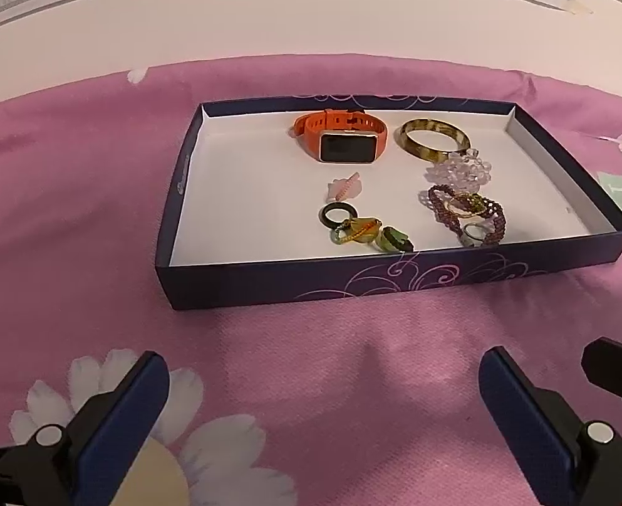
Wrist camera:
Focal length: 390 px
Q: How far would I have to move to get from the point at (384,422) to the point at (366,288) in a straight line? I need it in centimetres.
A: Close to 6.8 cm.
Q: Give a pixel on the orange smartwatch, and its distance along the optical axis in centimetres.
A: (342,137), 26.8 cm
Q: Point to the shallow dark-blue box, then give the depth in centimetres.
A: (188,166), 24.7 cm
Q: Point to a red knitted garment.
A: I'd need a view that shows the red knitted garment, and this one doesn't.
Q: At what distance from the camera does the point at (456,254) appear? I need it in centimetres.
A: About 18.1 cm.
